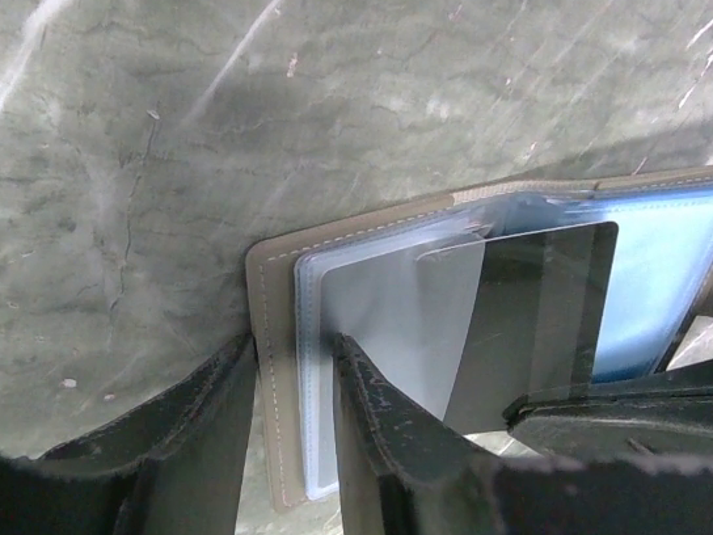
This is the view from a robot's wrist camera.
The spot at pixel 657,375 is at a depth of 19 cm.
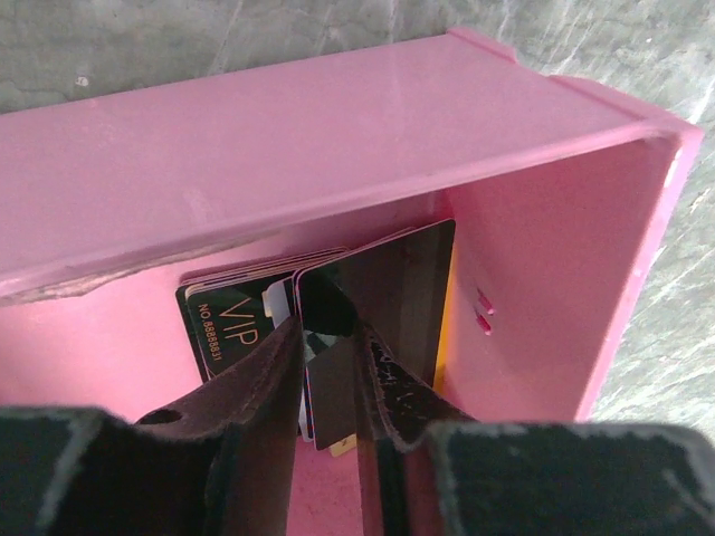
The spot at pixel 417,327 is at a depth of 18 cm.
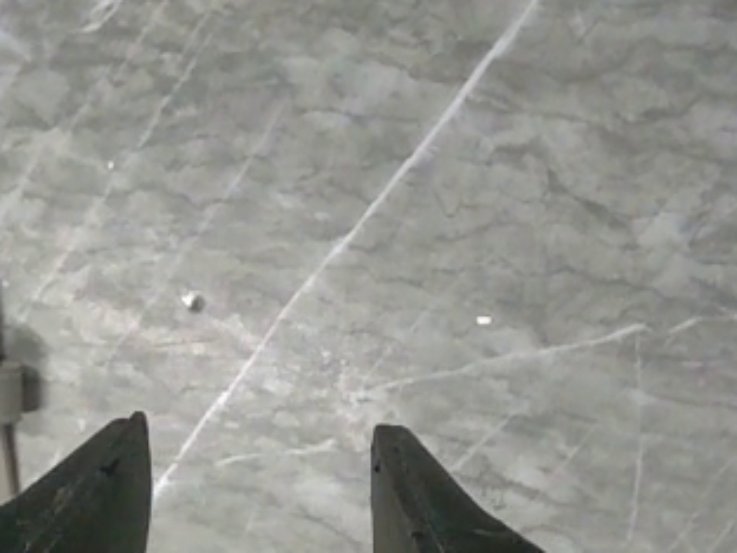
The spot at pixel 551,280 is at a depth of 31 cm.
